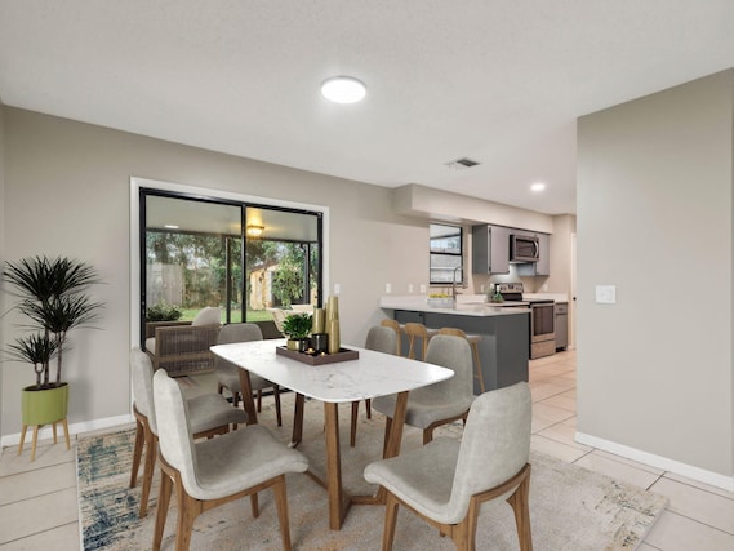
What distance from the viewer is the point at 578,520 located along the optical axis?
202 centimetres

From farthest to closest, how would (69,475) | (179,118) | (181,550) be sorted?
(179,118) > (69,475) > (181,550)

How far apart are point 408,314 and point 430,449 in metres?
3.25

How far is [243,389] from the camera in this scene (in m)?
2.53

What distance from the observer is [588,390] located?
2975 millimetres

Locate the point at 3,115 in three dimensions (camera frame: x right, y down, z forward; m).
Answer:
(-2.60, -1.14, 2.86)

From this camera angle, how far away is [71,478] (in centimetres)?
244

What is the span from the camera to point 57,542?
1.86m

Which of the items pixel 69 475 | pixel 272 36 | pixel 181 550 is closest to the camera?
pixel 181 550

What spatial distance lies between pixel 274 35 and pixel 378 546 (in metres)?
2.52

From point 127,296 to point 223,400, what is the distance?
1.58 meters

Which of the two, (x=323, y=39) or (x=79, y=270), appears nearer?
(x=323, y=39)

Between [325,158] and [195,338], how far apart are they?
218 cm

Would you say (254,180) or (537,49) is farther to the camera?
(254,180)

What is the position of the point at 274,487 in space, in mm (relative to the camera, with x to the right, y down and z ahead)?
(-384, 874, 1664)

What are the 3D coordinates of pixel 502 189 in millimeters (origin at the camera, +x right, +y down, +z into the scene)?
(1792, -1145, 5349)

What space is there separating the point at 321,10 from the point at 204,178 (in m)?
2.36

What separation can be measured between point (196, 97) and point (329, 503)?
2643 mm

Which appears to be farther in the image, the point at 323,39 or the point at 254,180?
the point at 254,180

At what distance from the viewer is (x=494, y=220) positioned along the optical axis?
621 centimetres

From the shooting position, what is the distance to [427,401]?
2490 mm

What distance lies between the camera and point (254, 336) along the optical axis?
3.31 meters

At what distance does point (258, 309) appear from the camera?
4.33 m
